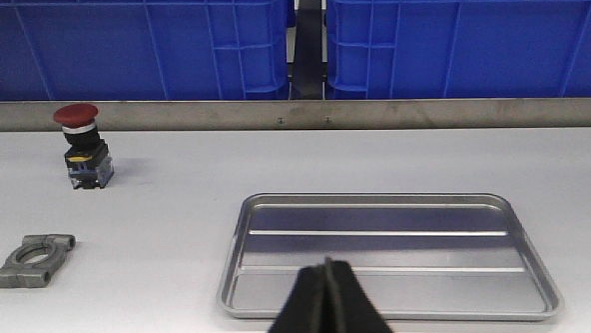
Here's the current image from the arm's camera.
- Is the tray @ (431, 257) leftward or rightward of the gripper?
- Right.
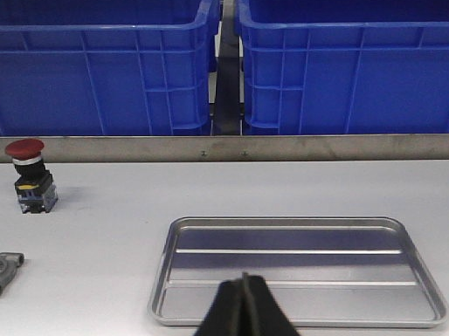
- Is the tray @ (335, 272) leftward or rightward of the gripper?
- Right.
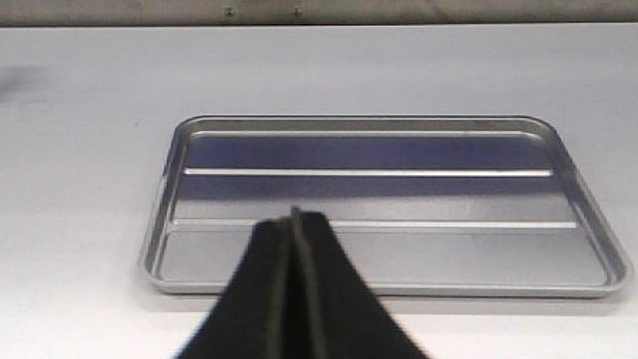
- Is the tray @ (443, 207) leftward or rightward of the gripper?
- Right.
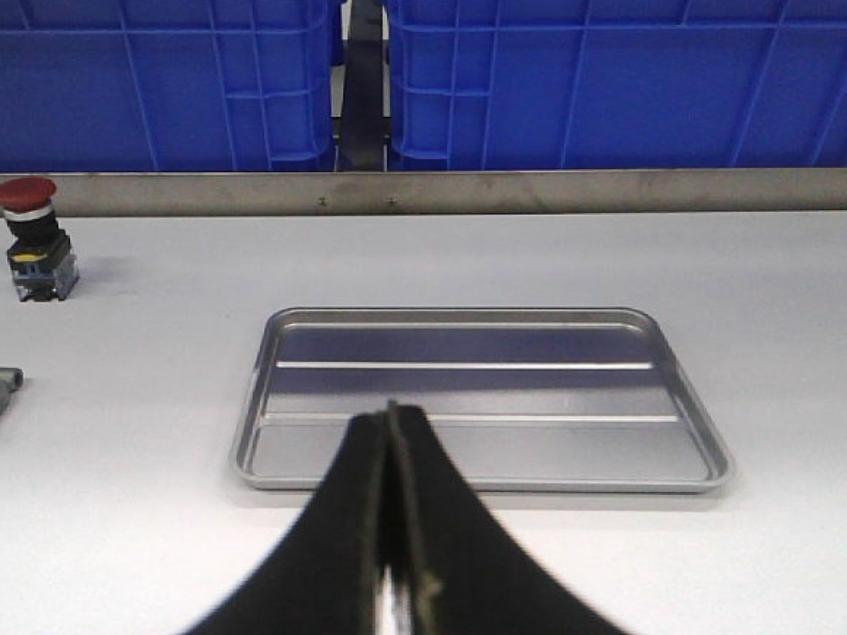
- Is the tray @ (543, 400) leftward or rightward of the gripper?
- Right.
